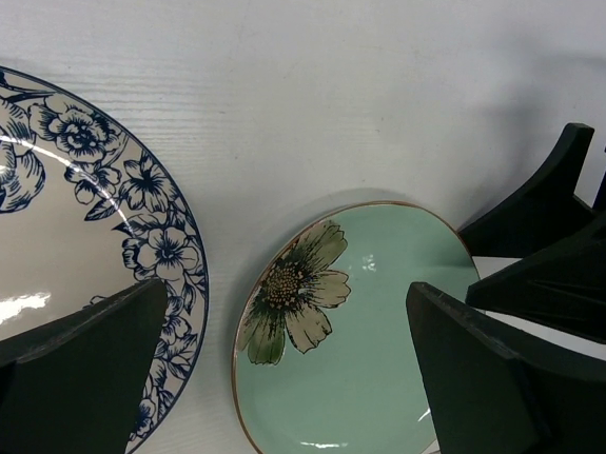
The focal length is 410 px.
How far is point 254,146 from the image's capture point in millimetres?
246

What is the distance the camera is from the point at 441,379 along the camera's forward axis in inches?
4.64

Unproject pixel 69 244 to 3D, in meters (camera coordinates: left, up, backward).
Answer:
(0.118, -0.009, -0.205)

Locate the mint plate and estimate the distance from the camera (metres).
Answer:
(358,382), 0.289 metres

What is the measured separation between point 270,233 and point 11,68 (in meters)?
0.15

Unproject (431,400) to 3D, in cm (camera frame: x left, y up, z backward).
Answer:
(-4.0, -5.4, -12.5)

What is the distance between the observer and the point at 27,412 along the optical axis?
70 mm

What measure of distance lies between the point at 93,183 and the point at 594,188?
41.2 cm

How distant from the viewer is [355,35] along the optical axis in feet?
0.87

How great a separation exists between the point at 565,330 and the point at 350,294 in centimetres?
12.8

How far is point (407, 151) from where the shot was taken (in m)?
0.29

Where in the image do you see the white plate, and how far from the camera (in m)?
(63, 224), 0.203 m

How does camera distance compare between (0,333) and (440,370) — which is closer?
(440,370)

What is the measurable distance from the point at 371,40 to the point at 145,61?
0.465 feet

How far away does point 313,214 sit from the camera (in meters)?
0.27

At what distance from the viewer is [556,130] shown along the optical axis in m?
0.35

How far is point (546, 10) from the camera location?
0.33 metres

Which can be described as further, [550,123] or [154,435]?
[550,123]

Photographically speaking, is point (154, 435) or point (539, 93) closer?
point (154, 435)
